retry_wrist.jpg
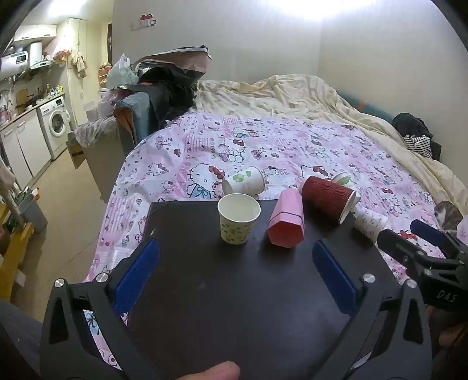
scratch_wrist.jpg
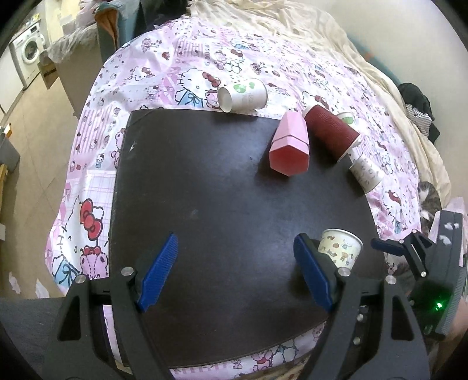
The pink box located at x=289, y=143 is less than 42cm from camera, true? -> yes
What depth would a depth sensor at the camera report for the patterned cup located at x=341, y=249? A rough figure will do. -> Approximately 20cm.
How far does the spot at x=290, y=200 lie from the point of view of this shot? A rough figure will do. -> I'd estimate 28cm.
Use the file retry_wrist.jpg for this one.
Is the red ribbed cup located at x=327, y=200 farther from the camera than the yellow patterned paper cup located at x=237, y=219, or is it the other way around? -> The red ribbed cup, by depth.
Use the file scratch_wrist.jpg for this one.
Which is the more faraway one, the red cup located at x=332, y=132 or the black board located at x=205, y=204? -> It would be the red cup.
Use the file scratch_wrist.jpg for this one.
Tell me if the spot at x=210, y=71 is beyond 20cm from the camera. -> yes
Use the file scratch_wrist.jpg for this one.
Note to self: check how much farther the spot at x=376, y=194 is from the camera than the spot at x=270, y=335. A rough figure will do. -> 17cm.
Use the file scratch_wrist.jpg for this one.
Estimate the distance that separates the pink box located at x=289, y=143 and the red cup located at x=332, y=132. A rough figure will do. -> About 15cm apart.
